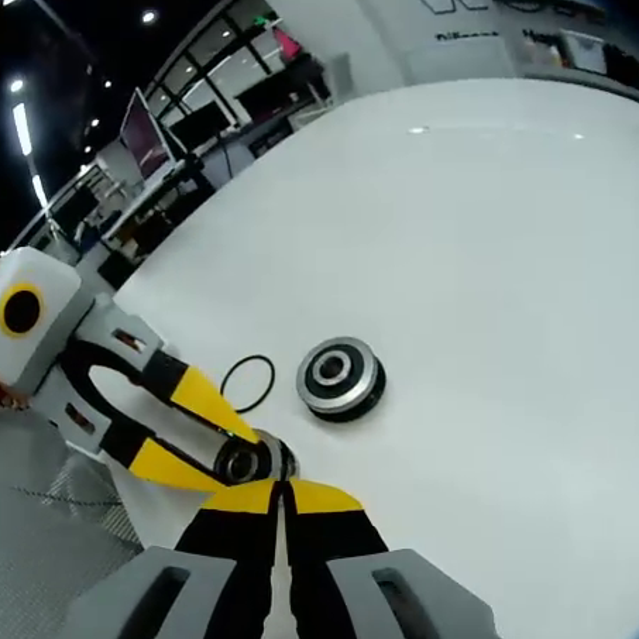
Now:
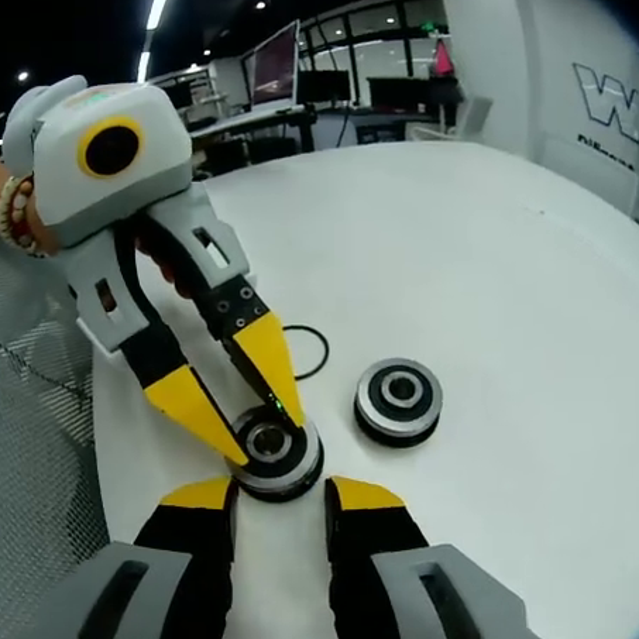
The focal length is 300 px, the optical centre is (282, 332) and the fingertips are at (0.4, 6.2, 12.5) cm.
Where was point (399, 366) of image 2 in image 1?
[323, 350]
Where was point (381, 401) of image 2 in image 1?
[319, 388]
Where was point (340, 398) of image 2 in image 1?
[296, 401]
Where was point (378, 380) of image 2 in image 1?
[310, 372]
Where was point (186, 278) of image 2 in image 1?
[128, 373]
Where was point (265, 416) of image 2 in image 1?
[232, 447]
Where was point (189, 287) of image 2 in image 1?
[133, 378]
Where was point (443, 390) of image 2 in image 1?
[370, 346]
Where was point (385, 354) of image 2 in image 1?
[310, 348]
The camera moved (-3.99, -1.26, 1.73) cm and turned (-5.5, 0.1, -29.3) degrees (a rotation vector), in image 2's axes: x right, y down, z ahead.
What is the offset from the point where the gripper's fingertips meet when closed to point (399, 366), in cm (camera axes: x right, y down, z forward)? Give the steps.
Same point in image 1: (323, 350)
Lens distortion: too large to triangulate
Estimated depth ≈ 14.3 cm
Right of the camera ≈ 5.9 cm
Down from the camera ≈ 1.7 cm
Offset = (right, down, depth) - fingertips = (5.9, 1.7, 14.3) - (0.4, 6.2, 12.5) = (5.5, -4.5, 1.8) cm
Between the fingers? no
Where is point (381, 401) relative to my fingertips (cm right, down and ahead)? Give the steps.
Same point in image 1: (319, 388)
Lens distortion: small
Without the rotation = (319, 388) rotated by (5.5, -0.1, 29.3) degrees = (293, 370)
Disparity in x = 293 - 381 = -88 px
Pixels from centre = 293 - 282 = 11 px
Depth = (focal length * move right - pixels from centre * move ahead) / disparity = (300 * (-3.99) - 11 * 1.73) / (-88) = (-1197 - 19.03) / (-88) = -1216.03 / (-88) = 13.8 cm
Right of the camera ≈ 4.9 cm
Down from the camera ≈ 3.4 cm
Offset = (right, down, depth) - fingertips = (4.9, 3.4, 13.8) - (0.4, 6.2, 12.5) = (4.5, -2.8, 1.3) cm
Between the fingers? no
